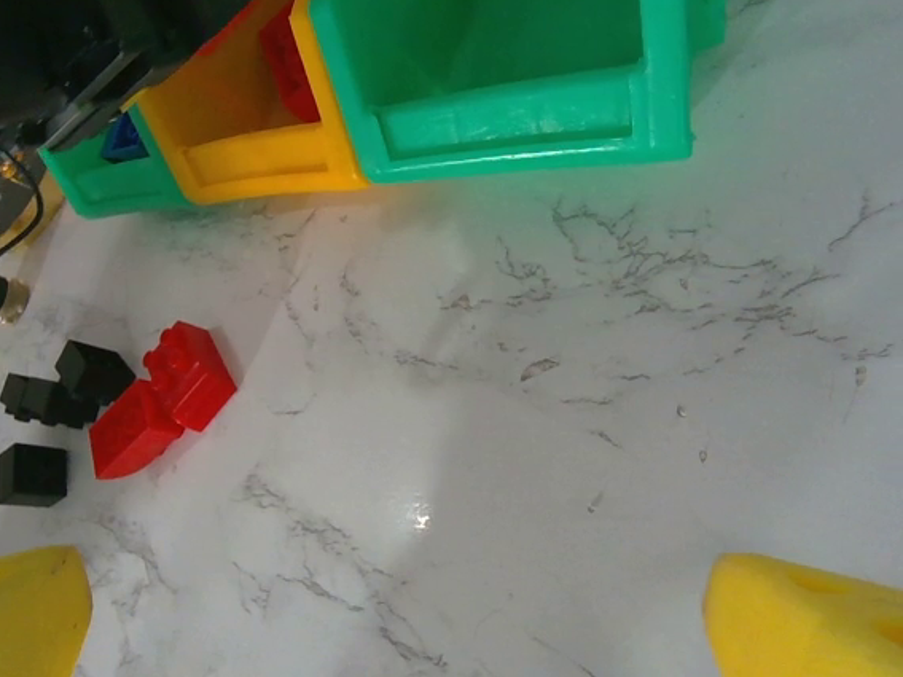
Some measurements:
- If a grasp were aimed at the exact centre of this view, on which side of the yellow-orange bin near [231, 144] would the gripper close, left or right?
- Right.
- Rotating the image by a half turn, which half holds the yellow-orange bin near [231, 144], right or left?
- Right.
